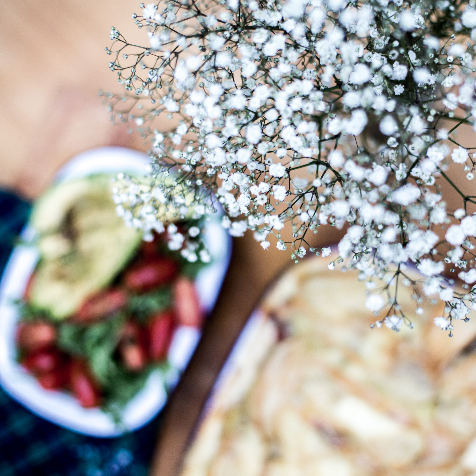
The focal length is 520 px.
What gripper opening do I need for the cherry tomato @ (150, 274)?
1.9 centimeters
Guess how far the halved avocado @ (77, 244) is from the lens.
35.0 centimeters
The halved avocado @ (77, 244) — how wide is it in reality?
7.1 centimeters
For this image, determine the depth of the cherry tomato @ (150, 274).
35.0 centimeters
